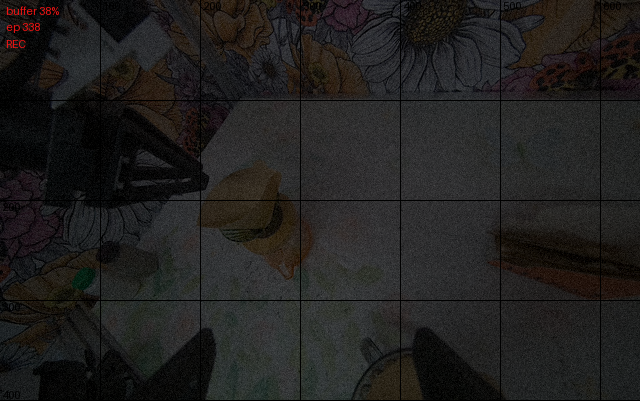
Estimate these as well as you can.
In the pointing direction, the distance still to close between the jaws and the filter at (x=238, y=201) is 234 mm.
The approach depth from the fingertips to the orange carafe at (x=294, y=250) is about 265 mm.
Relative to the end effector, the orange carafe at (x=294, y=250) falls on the left.
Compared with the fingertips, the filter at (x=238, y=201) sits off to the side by 105 mm to the left.
